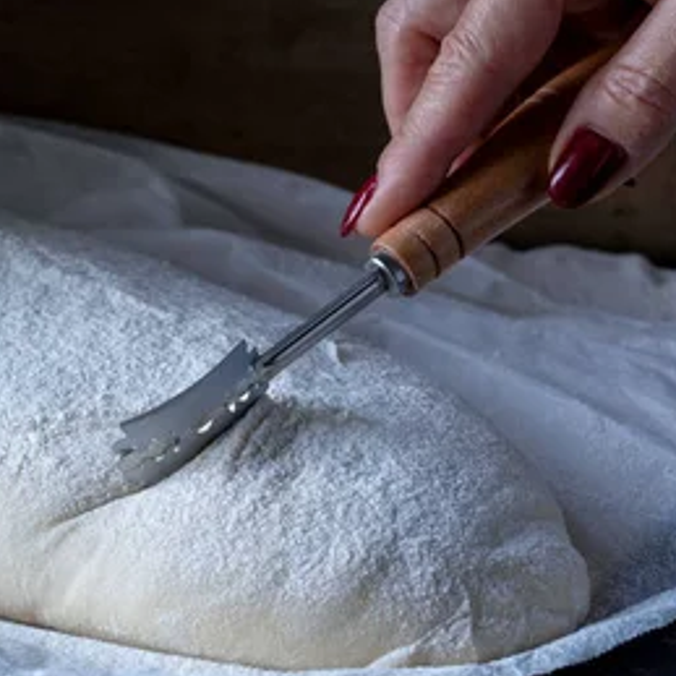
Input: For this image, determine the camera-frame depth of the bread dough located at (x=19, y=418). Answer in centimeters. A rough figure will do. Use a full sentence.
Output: The bread dough located at (x=19, y=418) sits 74 cm from the camera.
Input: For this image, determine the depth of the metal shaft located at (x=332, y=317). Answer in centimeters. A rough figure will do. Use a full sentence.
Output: The metal shaft located at (x=332, y=317) sits 72 cm from the camera.
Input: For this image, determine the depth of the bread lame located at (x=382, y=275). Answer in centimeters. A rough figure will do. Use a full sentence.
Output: The bread lame located at (x=382, y=275) sits 71 cm from the camera.
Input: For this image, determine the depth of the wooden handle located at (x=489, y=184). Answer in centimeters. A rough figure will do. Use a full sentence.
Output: The wooden handle located at (x=489, y=184) sits 72 cm from the camera.
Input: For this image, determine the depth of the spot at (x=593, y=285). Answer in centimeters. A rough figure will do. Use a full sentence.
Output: The spot at (x=593, y=285) sits 92 cm from the camera.
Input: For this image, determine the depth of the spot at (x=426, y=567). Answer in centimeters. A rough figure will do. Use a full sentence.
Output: The spot at (x=426, y=567) sits 69 cm from the camera.
